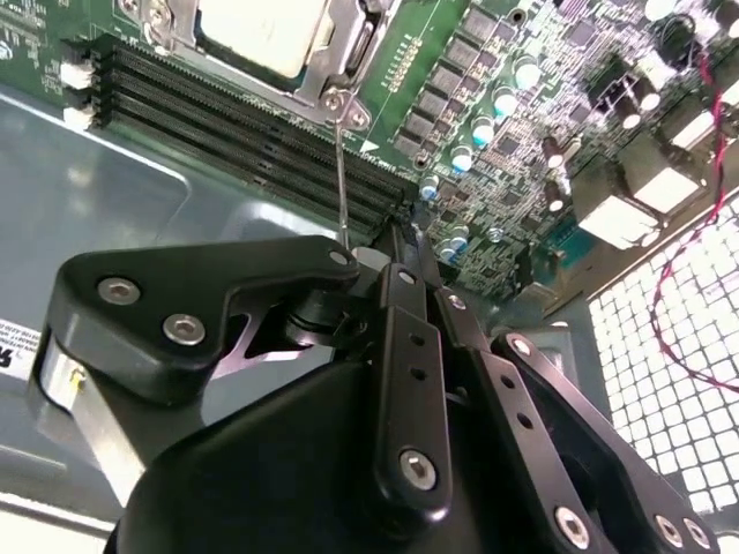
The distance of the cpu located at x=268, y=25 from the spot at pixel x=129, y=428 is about 145 millimetres.
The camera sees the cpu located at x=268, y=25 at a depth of 160 millimetres.
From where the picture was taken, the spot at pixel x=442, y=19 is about 158 millimetres away.
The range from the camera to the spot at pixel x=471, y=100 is 176 millimetres.
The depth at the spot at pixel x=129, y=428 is 66 millimetres.
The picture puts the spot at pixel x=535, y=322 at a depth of 220 millimetres.
